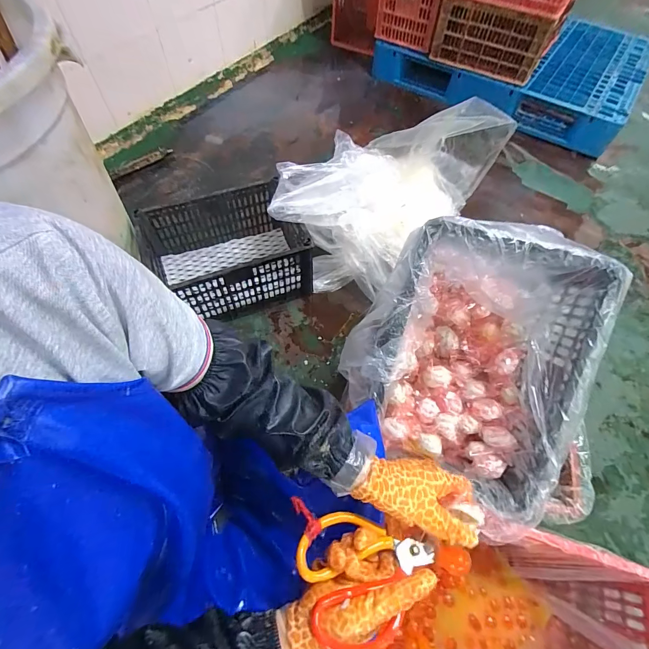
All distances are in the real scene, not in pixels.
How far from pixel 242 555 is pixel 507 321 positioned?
623 millimetres

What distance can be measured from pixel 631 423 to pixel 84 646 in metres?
1.247

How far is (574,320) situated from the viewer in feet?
1.980

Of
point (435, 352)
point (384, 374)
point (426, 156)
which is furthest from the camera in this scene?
point (426, 156)

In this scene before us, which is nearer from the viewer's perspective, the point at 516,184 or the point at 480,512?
the point at 480,512

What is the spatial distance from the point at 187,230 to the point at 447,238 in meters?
0.796

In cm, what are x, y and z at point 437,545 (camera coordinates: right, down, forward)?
(12.3, 24.1, 37.9)

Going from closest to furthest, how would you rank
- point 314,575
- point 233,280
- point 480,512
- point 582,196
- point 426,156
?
point 314,575
point 480,512
point 233,280
point 426,156
point 582,196

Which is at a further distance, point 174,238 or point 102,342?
point 174,238

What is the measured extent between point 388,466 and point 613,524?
84.2 cm

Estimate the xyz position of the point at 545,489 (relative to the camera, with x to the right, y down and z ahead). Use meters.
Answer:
(0.361, 0.270, 0.568)

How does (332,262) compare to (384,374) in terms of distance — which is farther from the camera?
(332,262)

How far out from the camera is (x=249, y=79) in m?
1.750

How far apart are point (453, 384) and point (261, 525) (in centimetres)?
44.8

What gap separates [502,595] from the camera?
0.730 m

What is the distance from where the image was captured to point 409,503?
36.7cm

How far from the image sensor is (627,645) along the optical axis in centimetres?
57.9

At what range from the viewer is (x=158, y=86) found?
53.31 inches

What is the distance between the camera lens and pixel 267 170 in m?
1.436

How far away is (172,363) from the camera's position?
29.4 cm

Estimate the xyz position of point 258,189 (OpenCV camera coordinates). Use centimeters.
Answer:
(-20.1, -41.0, 105.7)

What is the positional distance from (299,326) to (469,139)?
0.828 meters

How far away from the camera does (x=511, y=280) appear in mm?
611
